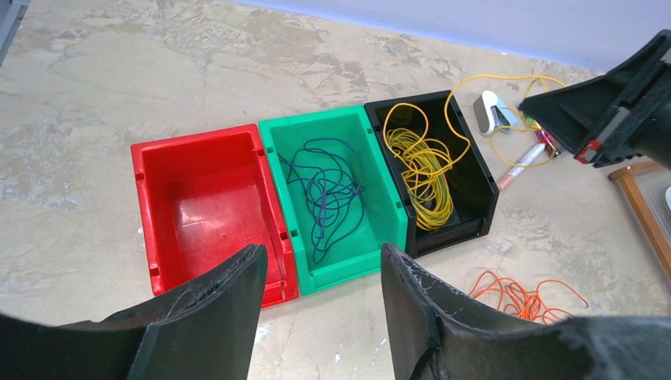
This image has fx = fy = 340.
how much further is the point at (x=519, y=47) than the point at (x=274, y=251) from the cam
I need it in mm.
203 mm
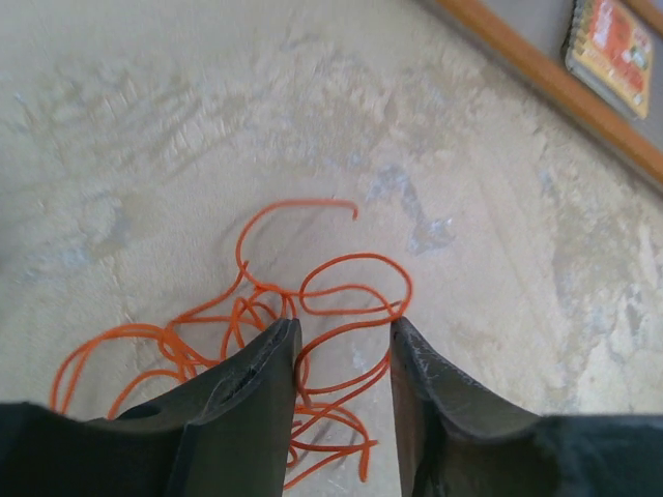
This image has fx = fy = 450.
how much further is the point at (x=527, y=279) than the point at (x=27, y=317) from the cam
I need it in mm.
93 mm
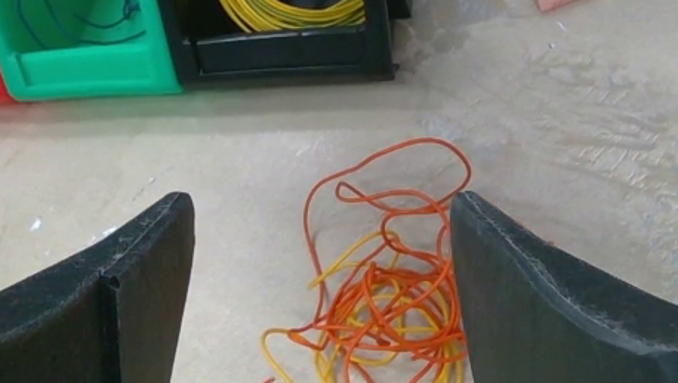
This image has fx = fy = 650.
how much further is the point at (x=296, y=345) than the point at (x=17, y=327) from the cam
I need it in mm.
231 mm
